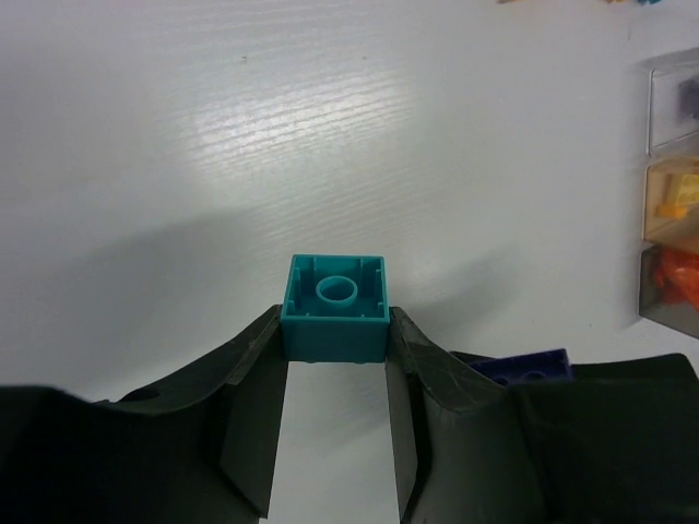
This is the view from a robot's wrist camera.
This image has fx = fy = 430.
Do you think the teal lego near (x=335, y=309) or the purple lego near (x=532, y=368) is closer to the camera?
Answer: teal lego
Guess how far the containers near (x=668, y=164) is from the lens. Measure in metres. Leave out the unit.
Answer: 0.36
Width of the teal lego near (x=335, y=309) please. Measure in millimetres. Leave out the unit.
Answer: 32
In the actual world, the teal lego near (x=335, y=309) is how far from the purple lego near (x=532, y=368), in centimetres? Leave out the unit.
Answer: 13
